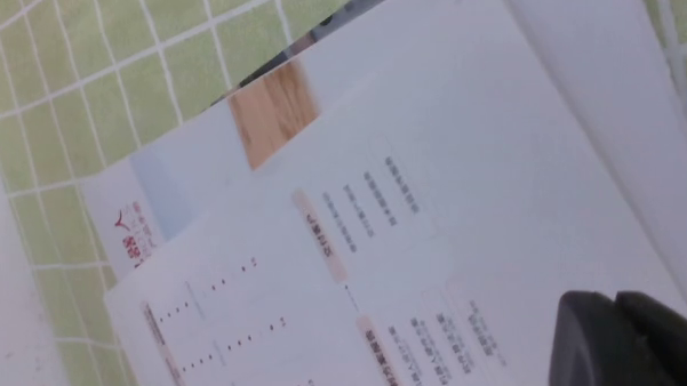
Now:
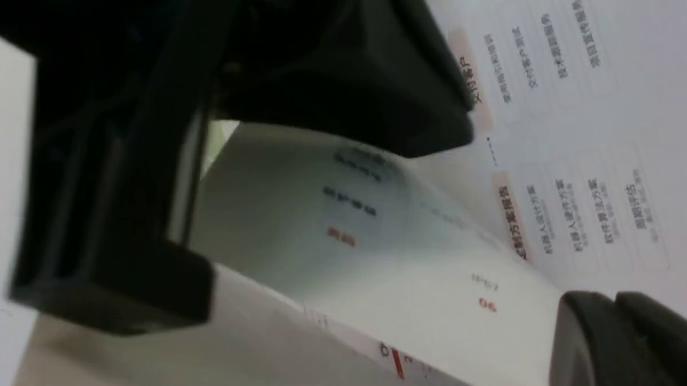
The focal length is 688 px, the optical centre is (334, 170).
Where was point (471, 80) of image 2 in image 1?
[320, 234]
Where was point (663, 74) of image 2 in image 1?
[470, 214]
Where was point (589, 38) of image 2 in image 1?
[405, 188]
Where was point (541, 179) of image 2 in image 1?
[398, 320]
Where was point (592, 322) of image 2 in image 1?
on the gripper
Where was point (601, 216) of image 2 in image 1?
[455, 348]
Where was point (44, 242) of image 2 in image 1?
moved
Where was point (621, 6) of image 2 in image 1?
[423, 159]
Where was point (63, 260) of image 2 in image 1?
out of view
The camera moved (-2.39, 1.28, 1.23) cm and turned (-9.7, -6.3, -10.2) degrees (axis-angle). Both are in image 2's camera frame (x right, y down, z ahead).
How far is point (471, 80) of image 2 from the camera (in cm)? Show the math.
In image 1: (320, 234)
Lens distortion: small
Without the rotation = (320, 234) rotated by (9.7, 6.3, 10.2) degrees = (395, 121)
Shift in x = 395 − 471 = -76 px
Pixels from centre = 395 − 334 = 61 px
Depth = (focal length × move right − pixels from centre × move ahead) ÷ shift = (688 × (-2.39) − 61 × 1.23) ÷ (-76) = (-1644.32 − 75.03) ÷ (-76) = -1719.35 ÷ (-76) = 22.6 cm
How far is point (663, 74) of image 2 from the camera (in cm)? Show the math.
In image 1: (470, 214)
Lens distortion: small
Without the rotation = (470, 214) rotated by (9.7, 6.3, 10.2) degrees = (551, 128)
Shift in x = 551 − 663 = -112 px
Pixels from centre = 551 − 334 = 217 px
Depth = (focal length × move right − pixels from centre × move ahead) ÷ shift = (688 × (-2.39) − 217 × 1.23) ÷ (-112) = (-1644.32 − 266.91) ÷ (-112) = -1911.23 ÷ (-112) = 17.1 cm
